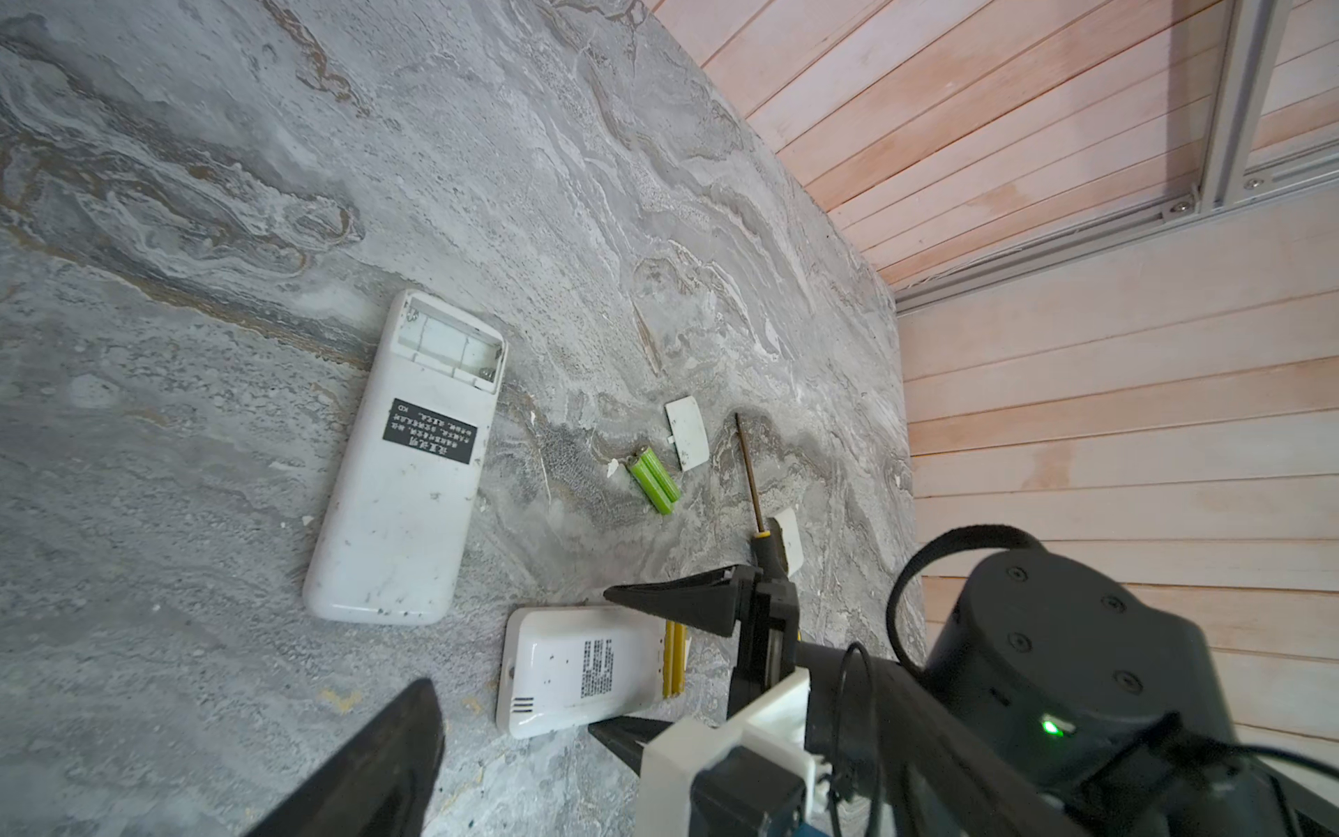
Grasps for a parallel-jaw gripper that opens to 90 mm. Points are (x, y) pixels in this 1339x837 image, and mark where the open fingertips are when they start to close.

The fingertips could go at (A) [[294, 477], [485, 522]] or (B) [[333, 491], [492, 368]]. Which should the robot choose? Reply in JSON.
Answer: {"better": "A", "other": "too_narrow"}

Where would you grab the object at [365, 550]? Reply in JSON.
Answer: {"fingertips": [[315, 426], [492, 476]]}

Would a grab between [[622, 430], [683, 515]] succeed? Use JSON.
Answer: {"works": true}

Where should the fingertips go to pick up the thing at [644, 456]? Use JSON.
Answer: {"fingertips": [[635, 505], [664, 459]]}

